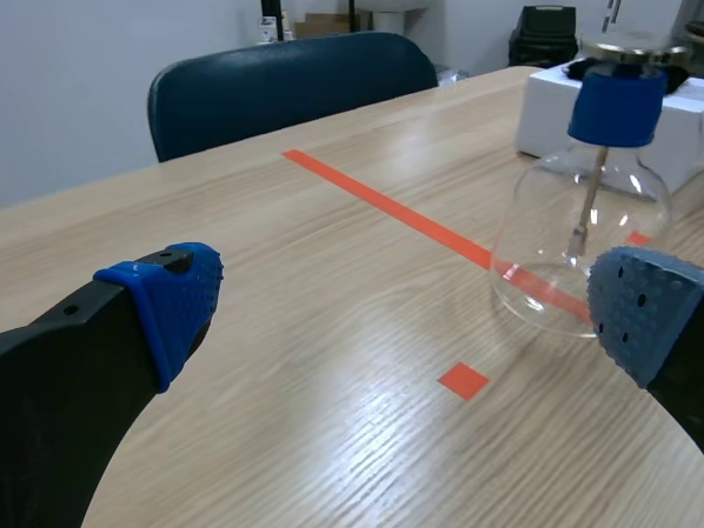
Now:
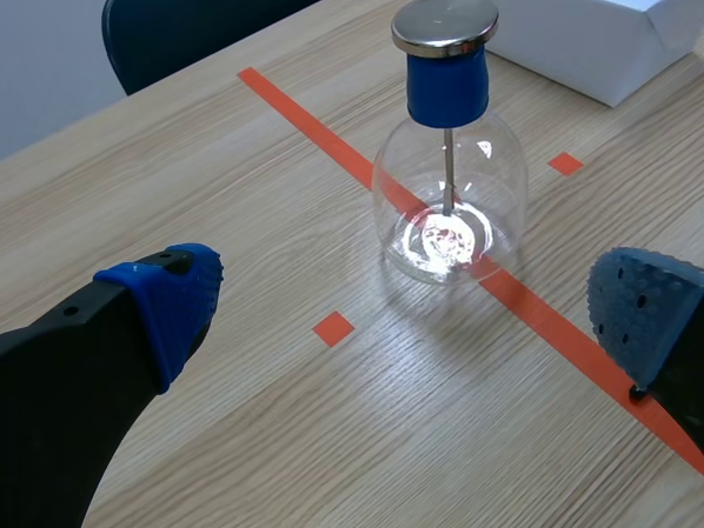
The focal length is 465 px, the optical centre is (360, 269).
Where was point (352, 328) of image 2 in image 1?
[486, 380]
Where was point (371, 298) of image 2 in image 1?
[498, 349]
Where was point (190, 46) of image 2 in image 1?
[231, 128]
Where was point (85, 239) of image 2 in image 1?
hidden
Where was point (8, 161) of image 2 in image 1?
[18, 207]
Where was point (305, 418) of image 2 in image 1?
[463, 483]
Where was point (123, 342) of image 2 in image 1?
on the gripper
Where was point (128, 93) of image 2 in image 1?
[161, 160]
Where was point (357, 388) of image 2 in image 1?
[517, 446]
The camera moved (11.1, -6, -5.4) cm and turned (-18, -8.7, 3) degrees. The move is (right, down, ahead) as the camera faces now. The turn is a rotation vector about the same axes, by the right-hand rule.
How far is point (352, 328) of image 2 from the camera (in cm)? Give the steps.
Match in image 1: (486, 380)
Lens distortion: small
With the camera's turn undone = (486, 380) rotated by (18, 8.7, -3) degrees = (564, 225)
Disparity in x = 564 − 352 = 212 px
Pixels from centre = 564 − 360 = 204 px
Depth = (focal length × move right − pixels from centre × move ahead) / disparity = (465 × 11.1 − 204 × (-5.4)) / 212 = (5161.5 − (-1101.6)) / 212 = 6263.1 / 212 = 29.5 cm
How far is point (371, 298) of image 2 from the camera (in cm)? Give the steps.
Match in image 1: (498, 349)
Lens distortion: small
With the camera's turn undone = (498, 349) rotated by (18, 8.7, -3) degrees = (580, 192)
Disparity in x = 580 − 371 = 209 px
Pixels from centre = 580 − 360 = 220 px
Depth = (focal length × move right − pixels from centre × move ahead) / disparity = (465 × 11.1 − 220 × (-5.4)) / 209 = (5161.5 − (-1188)) / 209 = 6349.5 / 209 = 30.4 cm
